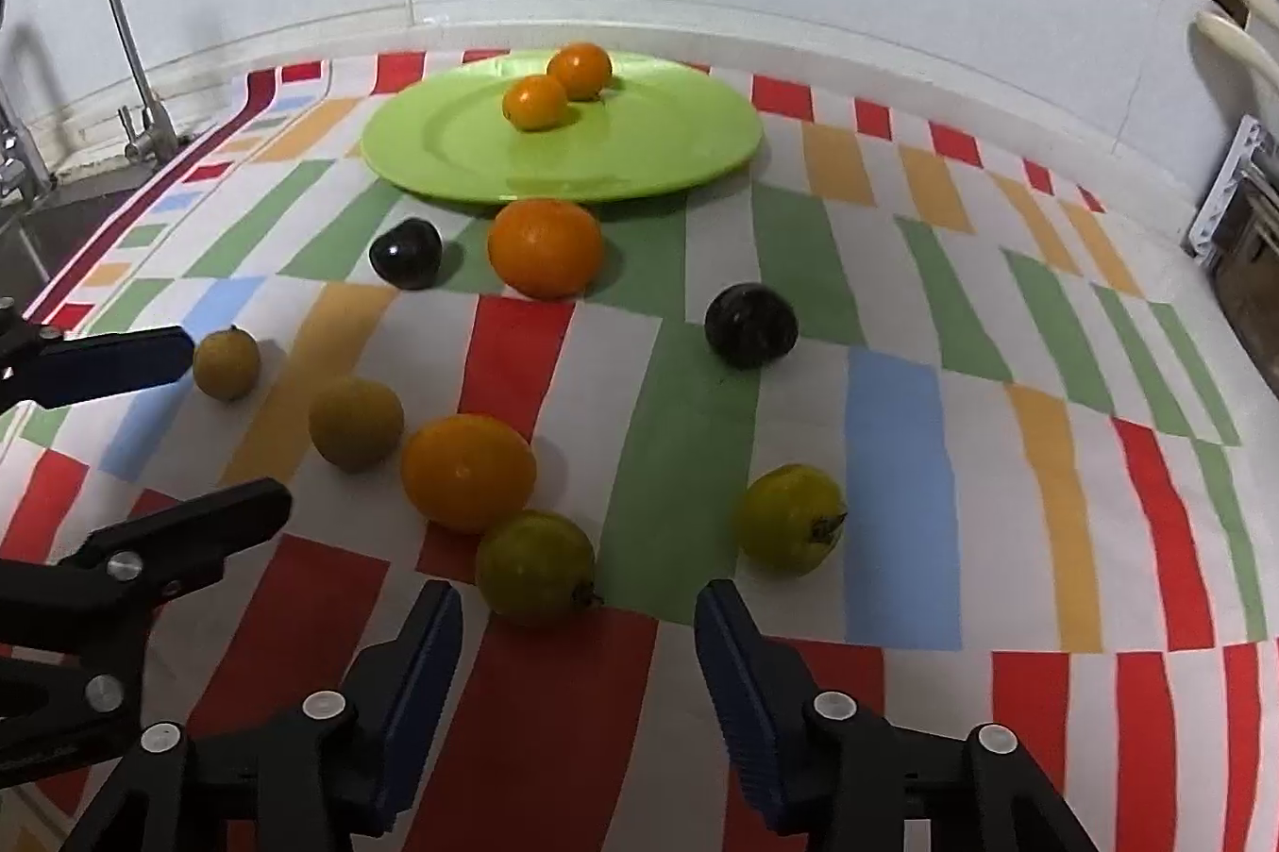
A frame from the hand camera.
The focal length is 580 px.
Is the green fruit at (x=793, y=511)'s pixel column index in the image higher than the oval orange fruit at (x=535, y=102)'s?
yes
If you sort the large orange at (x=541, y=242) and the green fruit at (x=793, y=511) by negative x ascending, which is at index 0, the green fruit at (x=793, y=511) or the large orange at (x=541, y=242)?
the green fruit
